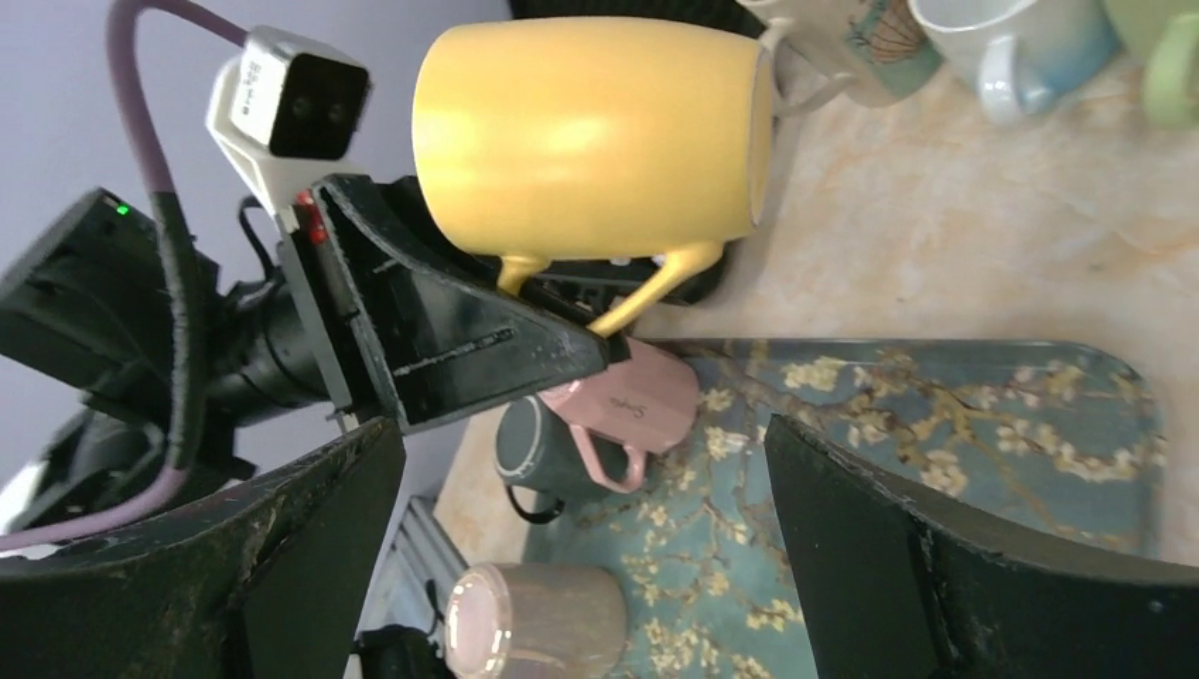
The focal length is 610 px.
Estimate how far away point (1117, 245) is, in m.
0.313
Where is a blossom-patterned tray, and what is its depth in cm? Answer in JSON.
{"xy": [1006, 420], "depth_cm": 32.5}
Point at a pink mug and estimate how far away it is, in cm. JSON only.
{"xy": [631, 403], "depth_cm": 44.9}
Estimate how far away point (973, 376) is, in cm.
34.4
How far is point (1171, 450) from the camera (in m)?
0.276
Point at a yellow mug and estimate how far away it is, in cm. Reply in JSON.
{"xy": [593, 119], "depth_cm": 17.1}
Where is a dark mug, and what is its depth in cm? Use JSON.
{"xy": [539, 463], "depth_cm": 48.4}
